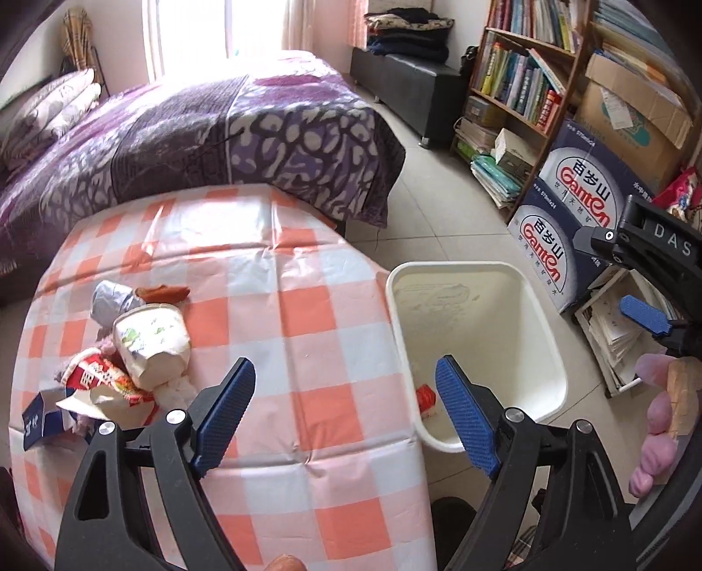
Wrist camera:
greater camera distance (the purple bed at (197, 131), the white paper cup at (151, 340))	The purple bed.
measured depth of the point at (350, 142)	16.8 inches.
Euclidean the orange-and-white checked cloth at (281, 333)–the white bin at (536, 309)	13.1 inches.
